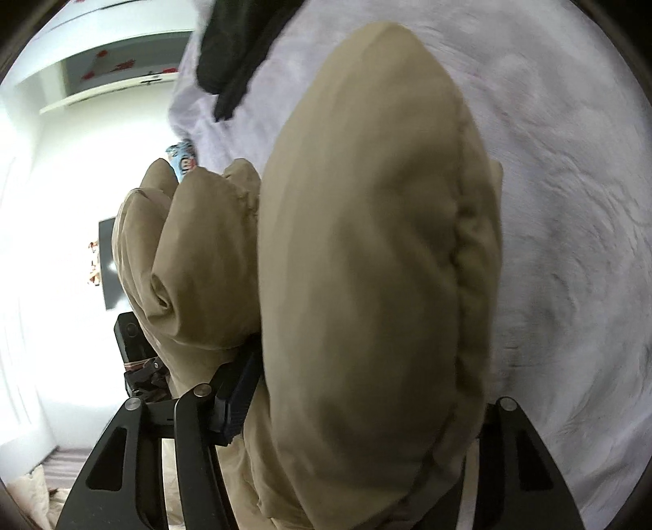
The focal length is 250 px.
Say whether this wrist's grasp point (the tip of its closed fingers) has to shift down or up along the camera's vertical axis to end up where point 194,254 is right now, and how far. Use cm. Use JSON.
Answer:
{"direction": "up", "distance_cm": 4.6}

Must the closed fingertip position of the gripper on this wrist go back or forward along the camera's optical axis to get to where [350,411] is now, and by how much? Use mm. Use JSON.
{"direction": "back", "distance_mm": 71}

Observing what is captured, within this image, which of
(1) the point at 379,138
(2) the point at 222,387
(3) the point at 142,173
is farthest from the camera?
(3) the point at 142,173

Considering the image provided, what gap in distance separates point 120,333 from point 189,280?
235 millimetres

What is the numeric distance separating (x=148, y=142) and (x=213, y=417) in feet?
7.741

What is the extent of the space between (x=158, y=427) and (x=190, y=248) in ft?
0.227

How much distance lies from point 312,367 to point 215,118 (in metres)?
0.583

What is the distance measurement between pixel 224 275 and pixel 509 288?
13.6 cm

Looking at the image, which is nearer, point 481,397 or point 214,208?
point 481,397

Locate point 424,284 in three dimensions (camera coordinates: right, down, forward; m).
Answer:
(0.022, 0.001, 0.050)

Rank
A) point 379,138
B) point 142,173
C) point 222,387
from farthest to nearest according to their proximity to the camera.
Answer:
point 142,173 → point 222,387 → point 379,138

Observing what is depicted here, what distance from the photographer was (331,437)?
61 mm

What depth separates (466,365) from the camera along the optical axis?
5.2 cm

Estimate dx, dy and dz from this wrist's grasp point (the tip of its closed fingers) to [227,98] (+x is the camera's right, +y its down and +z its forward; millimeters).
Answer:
(-184, -392, 249)

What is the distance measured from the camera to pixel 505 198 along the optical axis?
0.310ft

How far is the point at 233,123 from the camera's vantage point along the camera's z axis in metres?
0.415

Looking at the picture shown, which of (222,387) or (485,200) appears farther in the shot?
(222,387)

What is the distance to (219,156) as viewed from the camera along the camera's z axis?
532mm

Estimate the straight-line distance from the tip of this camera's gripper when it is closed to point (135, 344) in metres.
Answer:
0.246

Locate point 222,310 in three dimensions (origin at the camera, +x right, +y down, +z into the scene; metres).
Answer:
(-0.040, 0.013, 0.096)

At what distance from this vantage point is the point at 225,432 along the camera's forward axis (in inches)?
2.63

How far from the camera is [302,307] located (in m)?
0.062

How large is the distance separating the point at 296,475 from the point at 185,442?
4.0 cm

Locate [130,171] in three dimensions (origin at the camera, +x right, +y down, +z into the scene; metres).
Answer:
(-1.516, -0.862, 1.443)

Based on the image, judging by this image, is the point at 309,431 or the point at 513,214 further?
the point at 513,214

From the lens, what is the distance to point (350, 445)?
59 mm

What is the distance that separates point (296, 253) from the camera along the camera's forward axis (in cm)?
6.3
